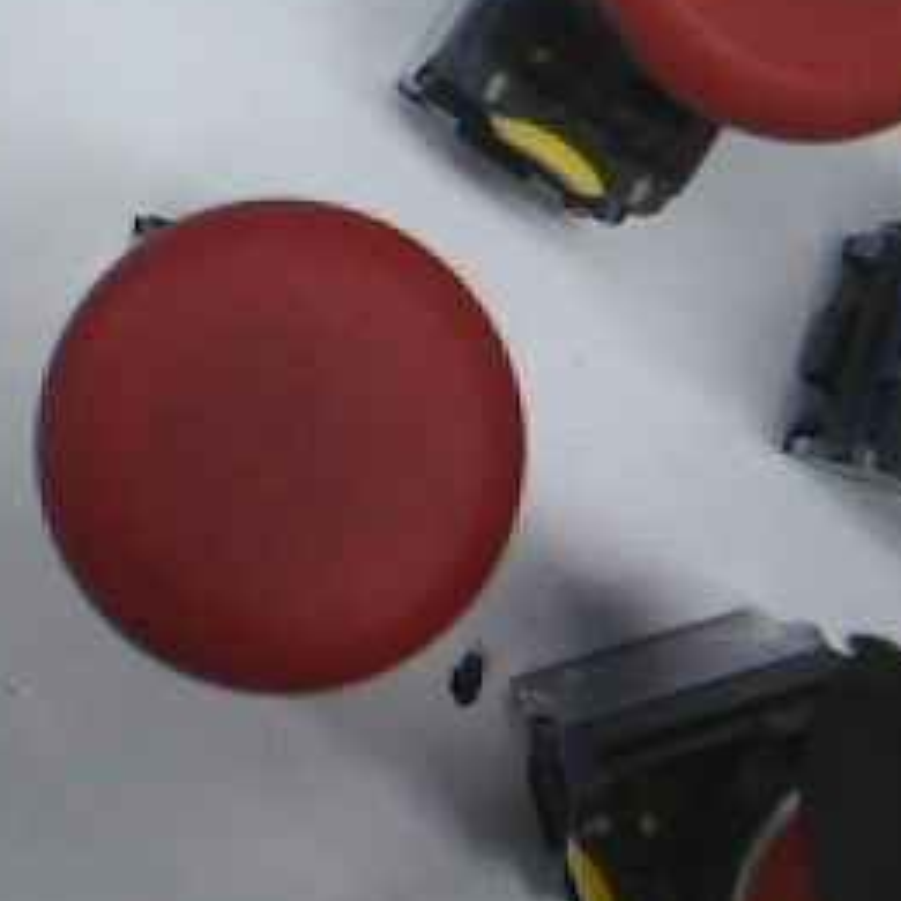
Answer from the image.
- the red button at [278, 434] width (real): 38 mm.
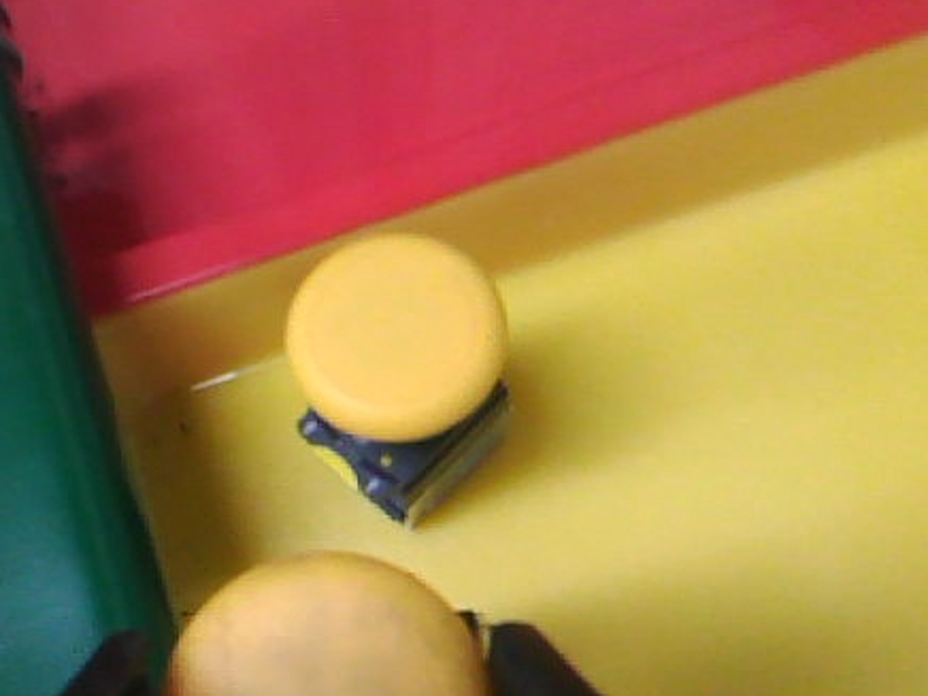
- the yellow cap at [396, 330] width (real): 38 mm.
